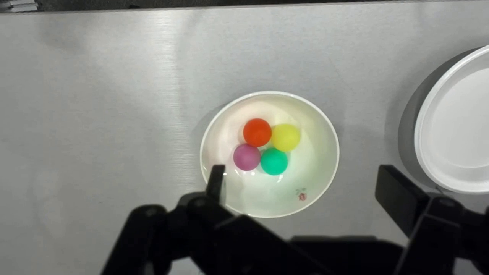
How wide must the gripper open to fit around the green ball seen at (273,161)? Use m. Maybe 0.038 meters.
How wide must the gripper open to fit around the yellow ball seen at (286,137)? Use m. Maybe 0.039 meters.
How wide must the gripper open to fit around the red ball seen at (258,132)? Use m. Maybe 0.039 meters.
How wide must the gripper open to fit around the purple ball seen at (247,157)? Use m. Maybe 0.039 meters.
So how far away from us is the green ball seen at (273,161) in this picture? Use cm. That's 38.9 centimeters.
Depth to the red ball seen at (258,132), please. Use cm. 37.4 centimeters from the camera.
